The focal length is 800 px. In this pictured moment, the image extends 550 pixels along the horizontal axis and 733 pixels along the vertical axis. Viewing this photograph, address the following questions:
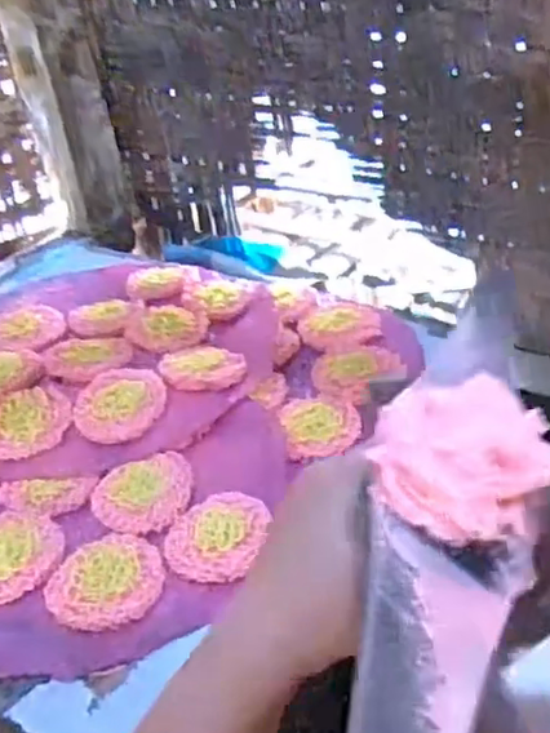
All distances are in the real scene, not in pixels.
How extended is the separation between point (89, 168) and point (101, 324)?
1.597ft

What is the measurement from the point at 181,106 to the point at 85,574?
777 mm

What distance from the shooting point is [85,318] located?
2.755ft

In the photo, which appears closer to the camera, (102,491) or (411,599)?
(411,599)

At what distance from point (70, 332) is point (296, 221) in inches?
23.67

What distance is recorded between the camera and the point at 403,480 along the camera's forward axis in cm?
26.3

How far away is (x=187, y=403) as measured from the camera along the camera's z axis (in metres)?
0.70

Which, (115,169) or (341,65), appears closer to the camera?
(341,65)

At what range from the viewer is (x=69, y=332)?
31.98 inches

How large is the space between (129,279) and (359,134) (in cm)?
34.1

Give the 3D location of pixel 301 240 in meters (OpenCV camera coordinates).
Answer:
(0.042, -0.200, 1.269)

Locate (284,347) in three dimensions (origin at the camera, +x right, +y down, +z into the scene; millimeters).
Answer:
(10, -18, 789)

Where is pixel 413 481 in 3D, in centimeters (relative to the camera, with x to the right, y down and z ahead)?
(4.5, 3.8, 26.2)

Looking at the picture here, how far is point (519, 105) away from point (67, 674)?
0.70 metres

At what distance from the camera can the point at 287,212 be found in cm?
135.6

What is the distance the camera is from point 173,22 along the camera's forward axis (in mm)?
1066

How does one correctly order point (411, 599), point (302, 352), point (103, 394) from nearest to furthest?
point (411, 599), point (103, 394), point (302, 352)

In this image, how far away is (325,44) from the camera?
37.69 inches

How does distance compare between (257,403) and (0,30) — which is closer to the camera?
(257,403)

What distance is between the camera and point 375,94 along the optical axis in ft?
3.13

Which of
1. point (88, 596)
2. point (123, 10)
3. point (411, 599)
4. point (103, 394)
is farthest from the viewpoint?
point (123, 10)

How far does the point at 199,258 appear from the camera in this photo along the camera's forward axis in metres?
1.30

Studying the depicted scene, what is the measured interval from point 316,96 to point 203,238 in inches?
14.00
